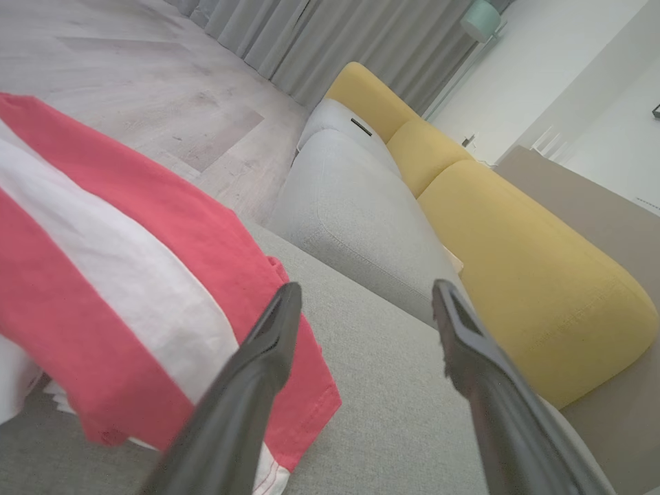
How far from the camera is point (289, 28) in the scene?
323.0cm

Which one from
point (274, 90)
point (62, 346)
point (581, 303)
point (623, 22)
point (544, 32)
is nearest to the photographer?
point (62, 346)

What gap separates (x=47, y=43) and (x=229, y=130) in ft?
2.340

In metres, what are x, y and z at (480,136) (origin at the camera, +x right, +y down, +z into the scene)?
(1.006, -0.743, 2.178)

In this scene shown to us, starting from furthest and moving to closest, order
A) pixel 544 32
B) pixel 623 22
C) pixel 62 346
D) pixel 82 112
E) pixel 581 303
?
pixel 544 32, pixel 623 22, pixel 82 112, pixel 581 303, pixel 62 346

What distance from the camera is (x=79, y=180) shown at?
184mm

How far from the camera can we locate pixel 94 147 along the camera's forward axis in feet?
0.635

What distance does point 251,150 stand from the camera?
66.93 inches

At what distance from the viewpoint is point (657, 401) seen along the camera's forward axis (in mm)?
694

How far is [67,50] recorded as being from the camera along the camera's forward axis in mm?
1312

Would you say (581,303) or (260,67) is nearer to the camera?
(581,303)

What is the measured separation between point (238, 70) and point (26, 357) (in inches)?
124.78

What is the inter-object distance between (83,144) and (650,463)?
1195 mm

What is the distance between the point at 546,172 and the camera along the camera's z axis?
147.9 centimetres

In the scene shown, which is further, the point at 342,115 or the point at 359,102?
the point at 359,102

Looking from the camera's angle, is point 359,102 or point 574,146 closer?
point 574,146

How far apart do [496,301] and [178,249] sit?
36.46 inches

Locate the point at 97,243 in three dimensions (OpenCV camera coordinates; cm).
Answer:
(-10.3, -0.1, 15.8)

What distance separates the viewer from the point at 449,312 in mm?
85

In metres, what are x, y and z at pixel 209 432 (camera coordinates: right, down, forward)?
(-0.022, 0.034, 0.063)

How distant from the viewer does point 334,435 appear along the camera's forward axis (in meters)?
0.256

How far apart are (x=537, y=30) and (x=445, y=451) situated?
9.937 feet

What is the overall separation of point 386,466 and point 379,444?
1.8 centimetres
